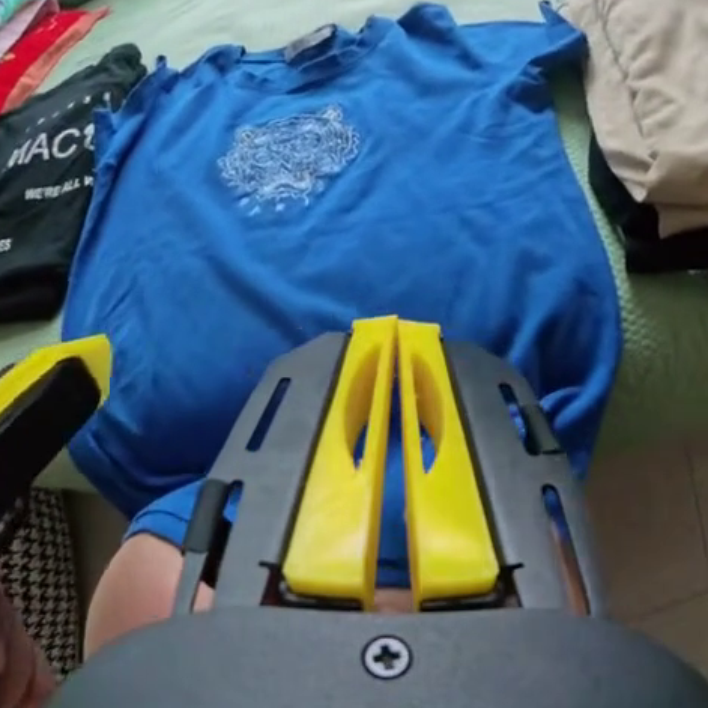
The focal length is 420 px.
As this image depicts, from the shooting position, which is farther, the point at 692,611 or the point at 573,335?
the point at 692,611

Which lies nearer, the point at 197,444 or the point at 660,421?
the point at 660,421

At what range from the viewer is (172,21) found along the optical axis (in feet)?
2.169

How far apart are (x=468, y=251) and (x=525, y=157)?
0.369 feet

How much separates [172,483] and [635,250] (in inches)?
15.83

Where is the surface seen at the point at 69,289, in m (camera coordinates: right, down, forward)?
(-0.289, -0.062, 0.373)

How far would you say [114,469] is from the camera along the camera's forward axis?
0.346 meters

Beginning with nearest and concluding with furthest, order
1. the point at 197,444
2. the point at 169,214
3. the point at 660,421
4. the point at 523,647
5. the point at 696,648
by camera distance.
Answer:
the point at 523,647 < the point at 660,421 < the point at 197,444 < the point at 169,214 < the point at 696,648

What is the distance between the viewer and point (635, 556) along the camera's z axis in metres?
0.588

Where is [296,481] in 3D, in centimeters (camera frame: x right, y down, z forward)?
(-1.1, 2.3, 7.6)

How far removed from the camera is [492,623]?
47 millimetres

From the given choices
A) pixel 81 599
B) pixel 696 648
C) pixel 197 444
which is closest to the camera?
pixel 197 444

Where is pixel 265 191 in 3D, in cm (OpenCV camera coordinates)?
(-8.3, -14.6, 36.3)

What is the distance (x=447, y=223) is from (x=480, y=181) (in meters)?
0.052

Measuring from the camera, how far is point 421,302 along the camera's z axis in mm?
285

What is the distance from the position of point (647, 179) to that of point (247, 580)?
0.285 m

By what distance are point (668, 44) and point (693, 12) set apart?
0.060 meters

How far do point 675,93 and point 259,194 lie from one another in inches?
14.27

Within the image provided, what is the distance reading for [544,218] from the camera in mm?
281

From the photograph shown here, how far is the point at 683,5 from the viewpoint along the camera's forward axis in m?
0.226

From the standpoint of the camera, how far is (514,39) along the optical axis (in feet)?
1.263

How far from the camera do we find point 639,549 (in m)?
0.590
